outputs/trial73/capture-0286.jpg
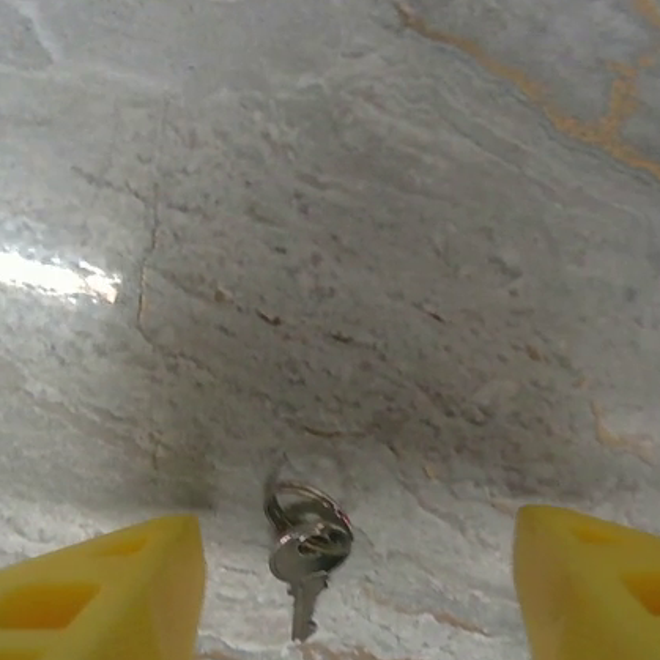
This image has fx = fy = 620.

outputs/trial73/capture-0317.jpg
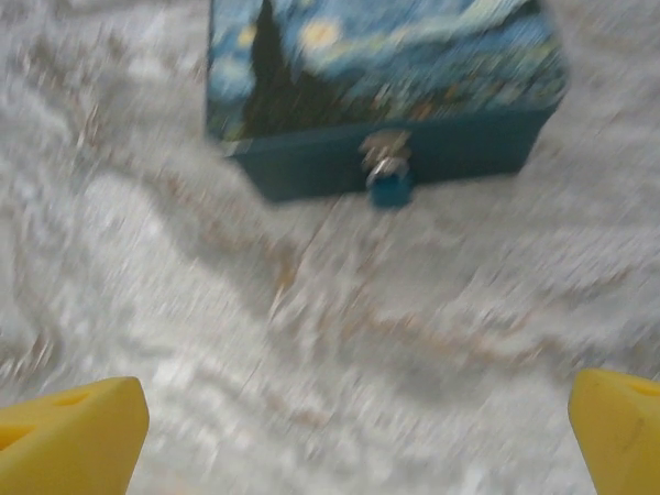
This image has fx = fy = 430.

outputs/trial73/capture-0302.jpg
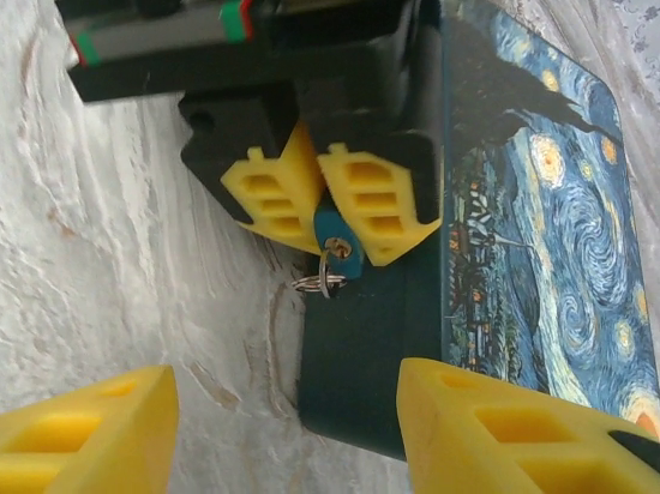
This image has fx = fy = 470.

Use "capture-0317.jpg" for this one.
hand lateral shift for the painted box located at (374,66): Right 8 mm.
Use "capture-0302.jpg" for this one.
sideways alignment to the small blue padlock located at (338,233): Right 14 mm.
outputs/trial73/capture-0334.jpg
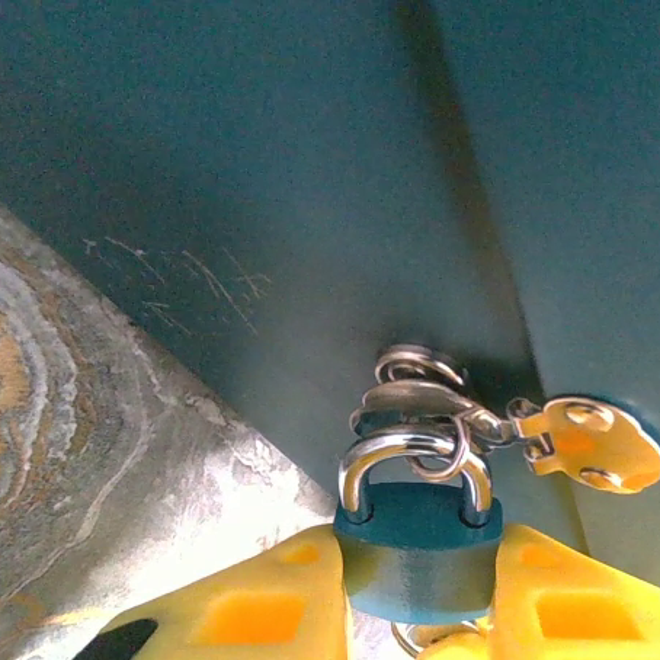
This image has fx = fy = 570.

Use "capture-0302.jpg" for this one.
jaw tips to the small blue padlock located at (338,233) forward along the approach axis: 45 mm.
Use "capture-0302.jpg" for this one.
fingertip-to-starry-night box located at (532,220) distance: 118 mm.
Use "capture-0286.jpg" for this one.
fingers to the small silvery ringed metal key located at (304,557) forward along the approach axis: 8 mm.
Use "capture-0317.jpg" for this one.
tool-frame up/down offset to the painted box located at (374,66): Up 53 mm.
